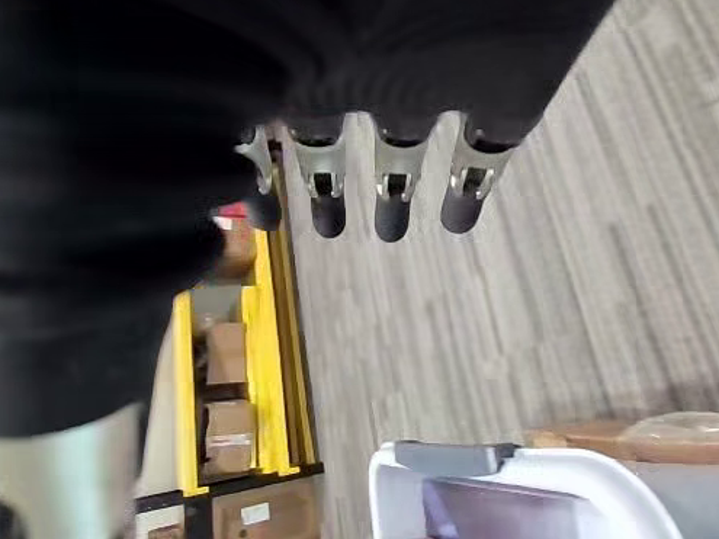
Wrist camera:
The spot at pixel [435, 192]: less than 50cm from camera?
No

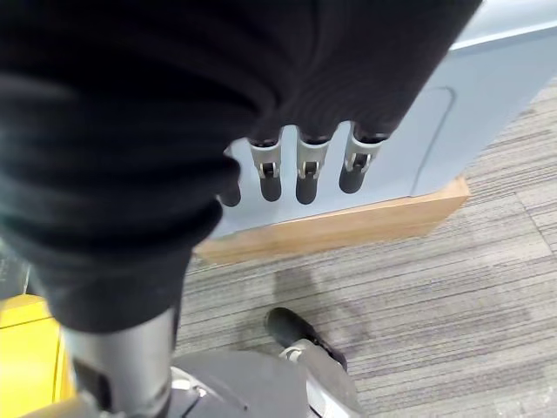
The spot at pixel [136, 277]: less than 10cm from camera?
Yes

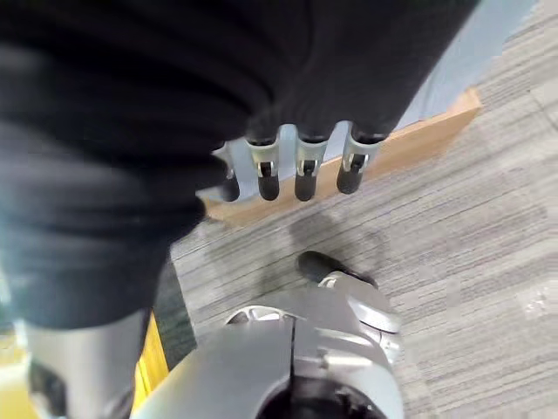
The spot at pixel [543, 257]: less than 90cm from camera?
Yes

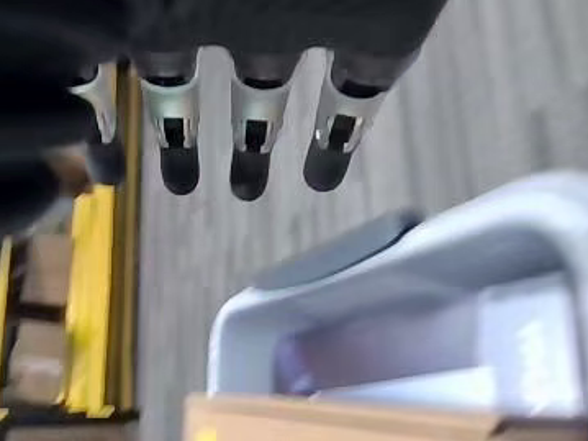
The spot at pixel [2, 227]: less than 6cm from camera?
No

